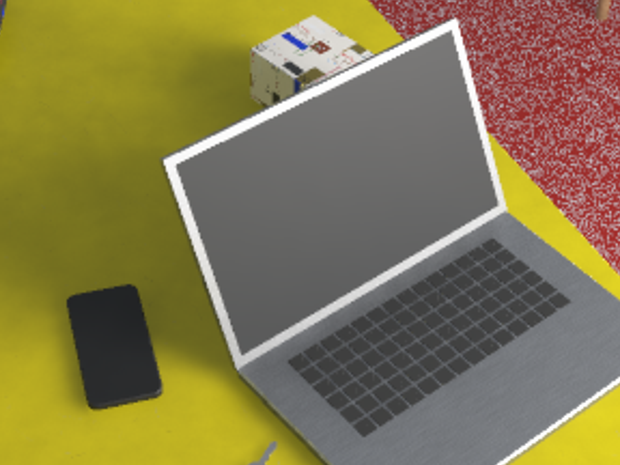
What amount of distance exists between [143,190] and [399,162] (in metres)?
0.29

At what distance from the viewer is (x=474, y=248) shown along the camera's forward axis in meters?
1.45

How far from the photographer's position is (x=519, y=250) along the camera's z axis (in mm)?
1448

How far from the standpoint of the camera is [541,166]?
9.319ft

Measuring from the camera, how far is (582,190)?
9.162 ft

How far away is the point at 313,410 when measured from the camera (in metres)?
1.30

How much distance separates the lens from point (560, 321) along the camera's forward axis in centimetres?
138.0

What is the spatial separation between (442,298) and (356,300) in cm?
8.4

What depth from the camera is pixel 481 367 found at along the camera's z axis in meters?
1.34

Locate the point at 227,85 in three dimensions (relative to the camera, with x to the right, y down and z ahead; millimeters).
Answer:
(-94, -168, 1651)

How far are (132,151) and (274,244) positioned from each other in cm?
29.6

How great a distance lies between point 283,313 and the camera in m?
1.35

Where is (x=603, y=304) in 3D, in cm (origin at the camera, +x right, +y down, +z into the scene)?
(28.6, 7.0, 139.7)

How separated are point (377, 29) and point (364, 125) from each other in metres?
0.39

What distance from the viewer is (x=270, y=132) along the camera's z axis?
1.32 meters

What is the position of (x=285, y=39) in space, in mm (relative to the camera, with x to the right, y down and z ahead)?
(-27, -213, 1597)
